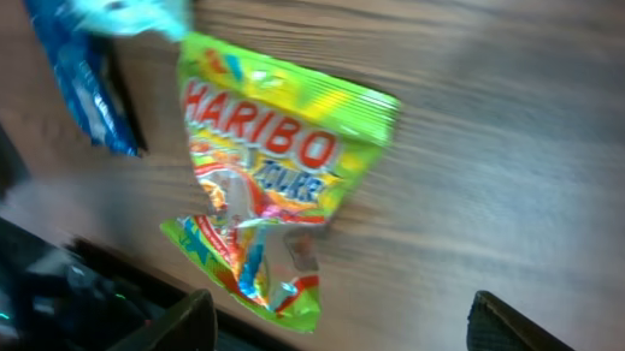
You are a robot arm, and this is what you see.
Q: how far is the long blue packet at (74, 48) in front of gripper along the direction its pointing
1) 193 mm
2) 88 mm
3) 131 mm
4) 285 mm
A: 1) 193 mm
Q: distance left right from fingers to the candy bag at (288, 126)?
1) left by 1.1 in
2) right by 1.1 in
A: 1) left by 1.1 in
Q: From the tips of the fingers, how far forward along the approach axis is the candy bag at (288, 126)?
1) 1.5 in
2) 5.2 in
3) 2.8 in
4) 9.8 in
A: 2) 5.2 in
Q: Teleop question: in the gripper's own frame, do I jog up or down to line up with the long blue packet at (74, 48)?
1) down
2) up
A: 2) up
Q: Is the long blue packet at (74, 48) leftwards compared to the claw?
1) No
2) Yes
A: 2) Yes
